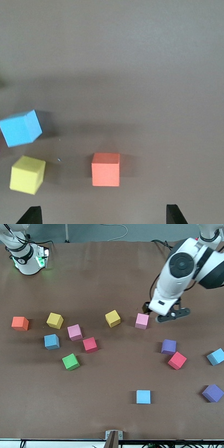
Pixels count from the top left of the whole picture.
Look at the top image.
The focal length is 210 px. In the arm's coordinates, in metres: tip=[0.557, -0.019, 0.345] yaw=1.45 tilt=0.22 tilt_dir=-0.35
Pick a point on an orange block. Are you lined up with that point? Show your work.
Orange block: at (106, 169)
Spot straight below the gripper: (119, 109)
Error right in the image ≈ -0.029 m
Error up in the image ≈ -0.126 m
Image right, in the arm's axes = (cos(yaw), sin(yaw)) = (cos(1.45), sin(1.45)) = (0.121, 0.993)
Image up, in the arm's axes = (-sin(yaw), cos(yaw)) = (-0.993, 0.121)
Move = error right × image right + error up × image up = -0.029 × (0.121, 0.993) + (-0.126) × (-0.993, 0.121) = (0.122, -0.044) m
Target = tip + move = (0.557, -0.019) + (0.122, -0.044) = (0.679, -0.063) m
Distance to move = √(0.122² + (-0.044)²) = 0.130 m
Lined up (within 0.02 m)? 0.130 ≥ 0.02, so no
